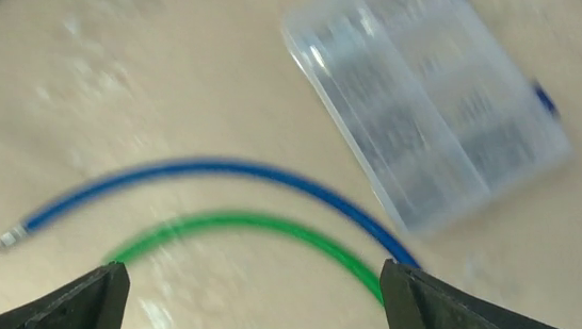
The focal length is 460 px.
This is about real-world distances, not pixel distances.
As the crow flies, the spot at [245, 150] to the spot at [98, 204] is 14 centimeters.
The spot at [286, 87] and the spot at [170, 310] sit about 21 centimeters from each other.
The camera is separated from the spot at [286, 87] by 41 centimeters.
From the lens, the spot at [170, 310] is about 37 centimeters away.
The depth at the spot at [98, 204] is 39 centimeters.
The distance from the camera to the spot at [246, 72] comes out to 41 centimeters.
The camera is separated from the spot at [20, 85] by 42 centimeters.
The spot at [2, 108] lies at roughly 42 centimeters from the camera.
